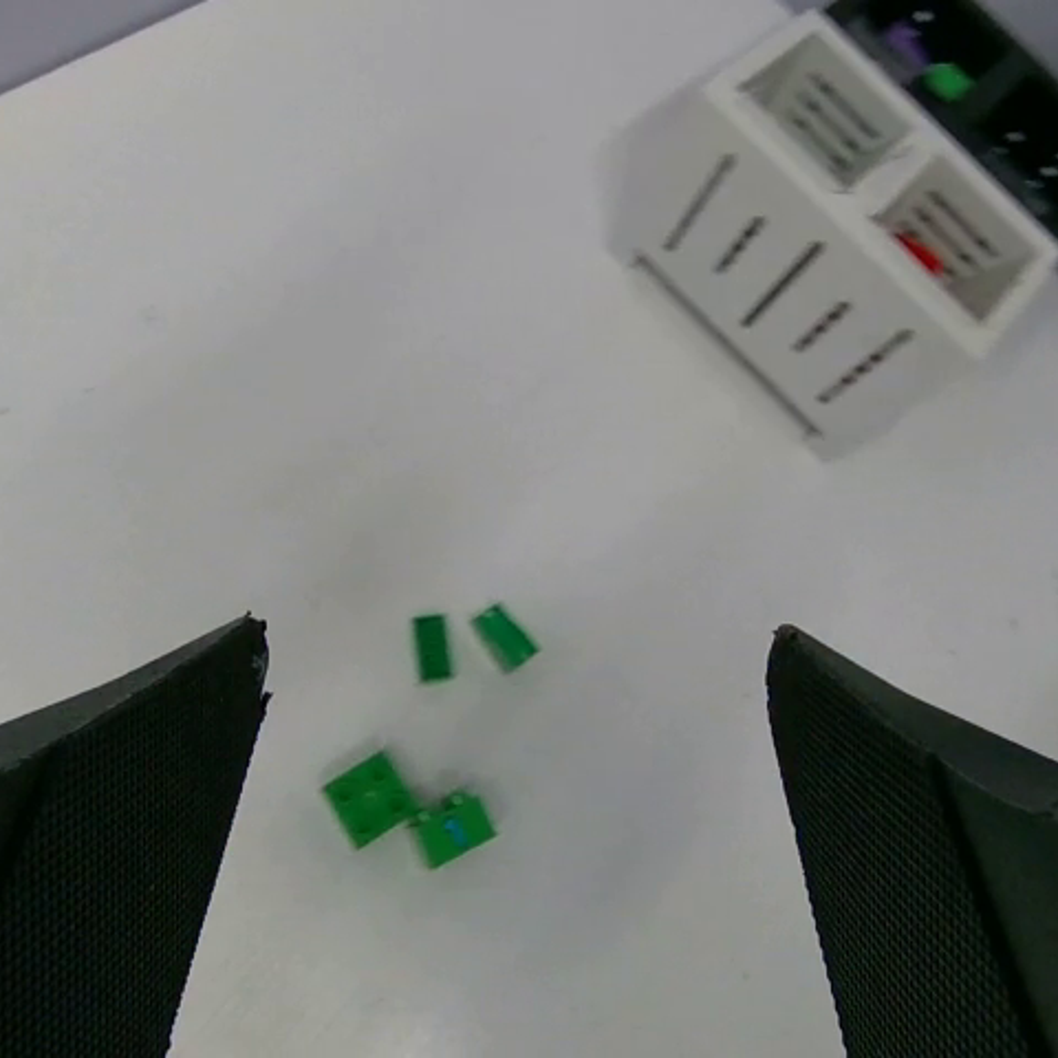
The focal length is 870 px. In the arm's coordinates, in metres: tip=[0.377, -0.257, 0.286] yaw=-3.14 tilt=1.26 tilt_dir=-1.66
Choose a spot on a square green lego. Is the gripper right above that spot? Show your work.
Square green lego: pixel (371, 799)
Spot straight below the gripper: (383, 771)
Error right in the picture ≈ -0.005 m
Error up in the picture ≈ -0.012 m
Picture right, in the arm's axes = (cos(yaw), sin(yaw)) = (cos(-3.14), sin(-3.14)) = (-1.000, -0.002)
Picture up, in the arm's axes = (-sin(yaw), cos(yaw)) = (0.002, -1.000)
Move = error right × picture right + error up × picture up = -0.005 × (-1.000, -0.002) + (-0.012) × (0.002, -1.000) = (0.005, 0.012) m
New position = tip + move = (0.377, -0.257) + (0.005, 0.012) = (0.382, -0.245) m
Length of the move = √(0.005² + 0.012²) = 0.013 m
Lined up (within 0.02 m)? 0.013 < 0.02, so yes
